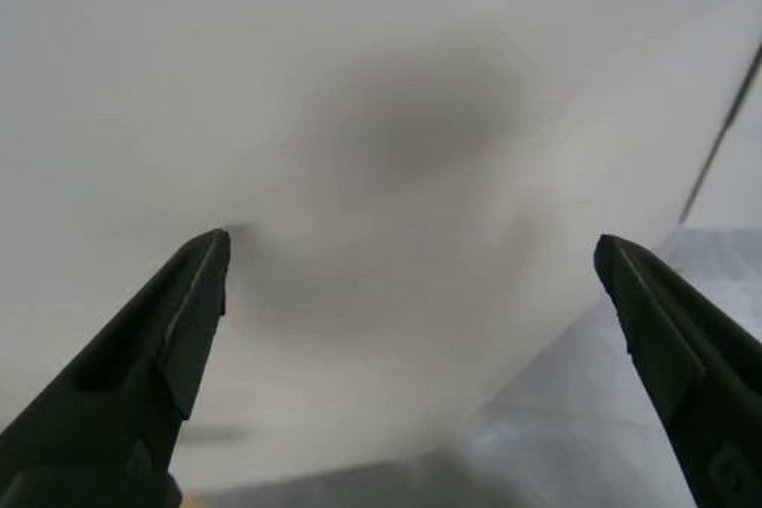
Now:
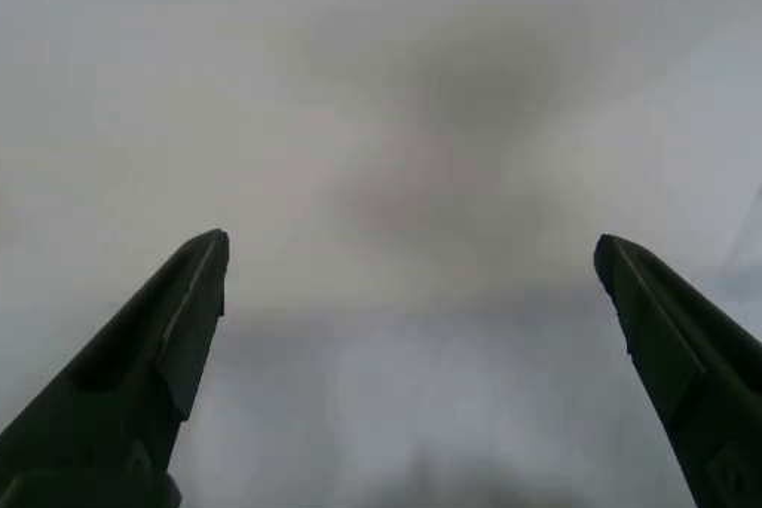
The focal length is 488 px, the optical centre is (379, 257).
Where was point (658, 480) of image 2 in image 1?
[587, 398]
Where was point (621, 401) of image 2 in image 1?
[570, 332]
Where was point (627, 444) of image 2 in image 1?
[568, 368]
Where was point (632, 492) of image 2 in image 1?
[563, 406]
